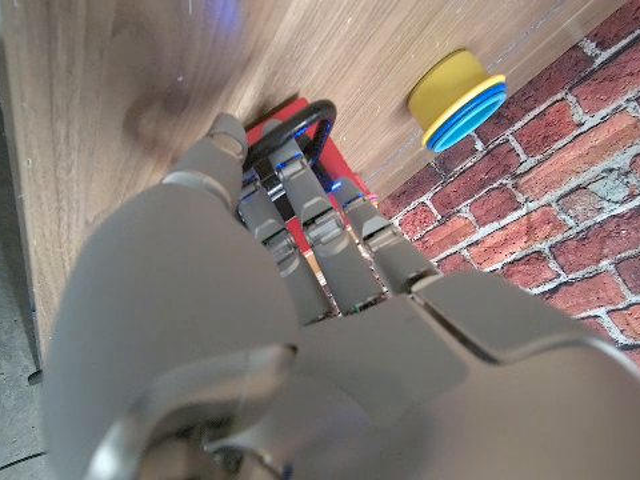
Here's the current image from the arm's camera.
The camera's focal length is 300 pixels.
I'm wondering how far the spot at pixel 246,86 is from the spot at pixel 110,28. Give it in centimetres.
7.7 centimetres
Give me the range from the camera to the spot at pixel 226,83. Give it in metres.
0.162 metres
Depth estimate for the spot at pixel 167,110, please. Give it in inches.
6.0 inches
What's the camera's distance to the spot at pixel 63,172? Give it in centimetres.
14.2 centimetres
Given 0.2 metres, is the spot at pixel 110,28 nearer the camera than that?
yep
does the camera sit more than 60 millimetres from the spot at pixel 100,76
yep
